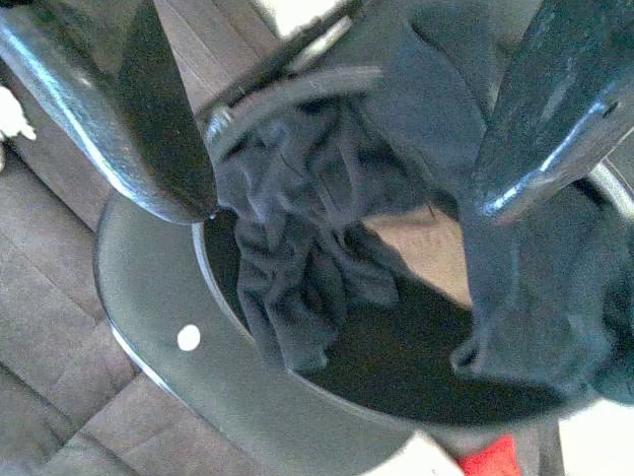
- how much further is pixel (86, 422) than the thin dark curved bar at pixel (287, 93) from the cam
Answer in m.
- roughly 0.678m
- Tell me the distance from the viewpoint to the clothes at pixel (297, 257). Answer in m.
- roughly 0.367m
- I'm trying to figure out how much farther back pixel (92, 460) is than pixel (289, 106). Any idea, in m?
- roughly 0.660m
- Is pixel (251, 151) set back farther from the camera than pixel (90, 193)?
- no
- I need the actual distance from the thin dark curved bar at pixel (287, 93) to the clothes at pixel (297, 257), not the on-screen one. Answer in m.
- roughly 0.180m
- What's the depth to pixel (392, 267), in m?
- roughly 0.420m
